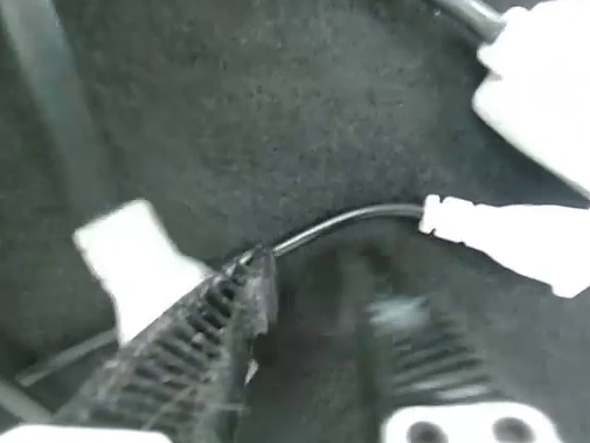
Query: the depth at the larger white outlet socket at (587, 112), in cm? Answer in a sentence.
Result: The distance from the camera to the larger white outlet socket at (587, 112) is 10.5 centimeters.
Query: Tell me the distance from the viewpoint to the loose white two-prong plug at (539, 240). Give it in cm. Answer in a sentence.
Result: Relative to the camera, the loose white two-prong plug at (539, 240) sits at a depth of 11.8 centimeters.
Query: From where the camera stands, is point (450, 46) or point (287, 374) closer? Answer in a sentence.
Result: Checking point (450, 46) against point (287, 374), the one with less depth is point (450, 46).
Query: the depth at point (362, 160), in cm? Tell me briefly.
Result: Point (362, 160) appears at a camera distance of 11.9 centimeters.
